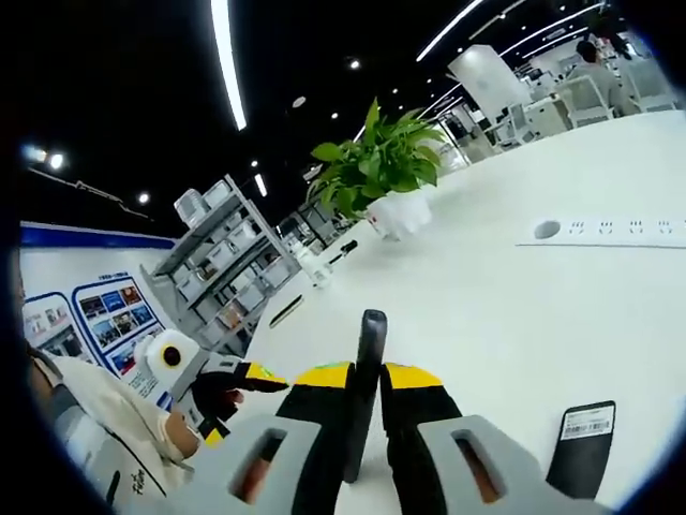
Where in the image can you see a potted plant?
(377, 172)

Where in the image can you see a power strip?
(606, 227)

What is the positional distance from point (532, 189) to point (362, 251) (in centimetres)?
60.0

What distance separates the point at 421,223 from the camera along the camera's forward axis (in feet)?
1.908

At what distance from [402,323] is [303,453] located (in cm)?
25.5

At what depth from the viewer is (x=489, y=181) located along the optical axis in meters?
0.524

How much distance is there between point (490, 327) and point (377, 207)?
440 mm

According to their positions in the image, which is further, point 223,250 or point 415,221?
point 223,250

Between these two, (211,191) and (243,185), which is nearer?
(211,191)

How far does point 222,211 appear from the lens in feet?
7.194

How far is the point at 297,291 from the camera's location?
3.421 feet

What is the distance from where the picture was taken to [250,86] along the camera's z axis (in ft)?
6.157

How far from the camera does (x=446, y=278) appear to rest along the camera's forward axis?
0.999 ft

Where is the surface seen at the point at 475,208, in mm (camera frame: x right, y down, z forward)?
(248, -120, 441)

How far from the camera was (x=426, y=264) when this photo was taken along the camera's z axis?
1.276 feet

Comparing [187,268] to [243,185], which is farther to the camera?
[243,185]

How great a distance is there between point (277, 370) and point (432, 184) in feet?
1.773

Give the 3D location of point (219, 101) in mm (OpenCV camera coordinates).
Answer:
(-1700, -1927, 1743)

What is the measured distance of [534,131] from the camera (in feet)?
5.962

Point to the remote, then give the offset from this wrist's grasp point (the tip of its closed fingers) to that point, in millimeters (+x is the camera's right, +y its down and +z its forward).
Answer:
(362, 370), offset (-11, 0, -21)
